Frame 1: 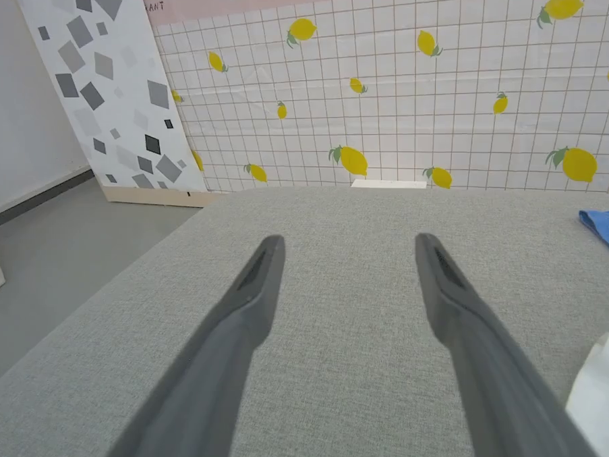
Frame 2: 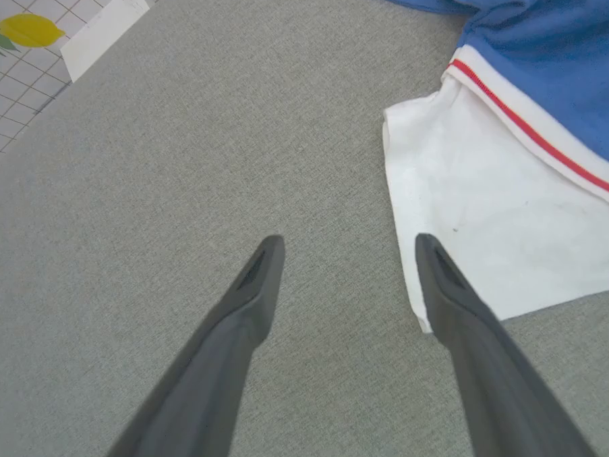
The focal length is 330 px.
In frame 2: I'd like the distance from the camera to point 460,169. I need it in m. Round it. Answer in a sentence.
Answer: Along the camera's viewing axis, point 460,169 is 0.2 metres out.
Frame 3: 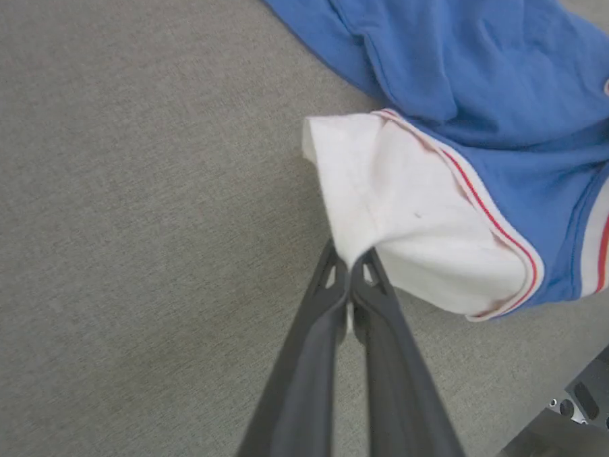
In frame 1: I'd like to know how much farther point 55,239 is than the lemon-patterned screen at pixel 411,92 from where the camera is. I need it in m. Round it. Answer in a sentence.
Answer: How much farther point 55,239 is than the lemon-patterned screen at pixel 411,92 from the camera: 0.5 metres.
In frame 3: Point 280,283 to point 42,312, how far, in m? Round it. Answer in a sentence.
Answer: Point 280,283 and point 42,312 are 0.1 metres apart.
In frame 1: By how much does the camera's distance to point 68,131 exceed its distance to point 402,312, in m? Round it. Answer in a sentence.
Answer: The distance from the camera to point 68,131 exceeds that to point 402,312 by 1.5 metres.
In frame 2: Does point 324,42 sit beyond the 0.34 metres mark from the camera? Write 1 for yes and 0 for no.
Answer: 0
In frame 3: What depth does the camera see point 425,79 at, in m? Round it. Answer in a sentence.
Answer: The camera's distance to point 425,79 comes out to 0.2 metres.
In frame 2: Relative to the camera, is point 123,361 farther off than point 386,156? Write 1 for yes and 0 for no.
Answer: 1
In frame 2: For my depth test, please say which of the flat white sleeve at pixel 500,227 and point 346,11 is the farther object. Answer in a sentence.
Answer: Of the flat white sleeve at pixel 500,227 and point 346,11, the camera is farther from point 346,11.
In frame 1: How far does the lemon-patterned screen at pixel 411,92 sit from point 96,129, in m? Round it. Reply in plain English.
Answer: Straight-line distance, point 96,129 to the lemon-patterned screen at pixel 411,92: 1.2 metres.
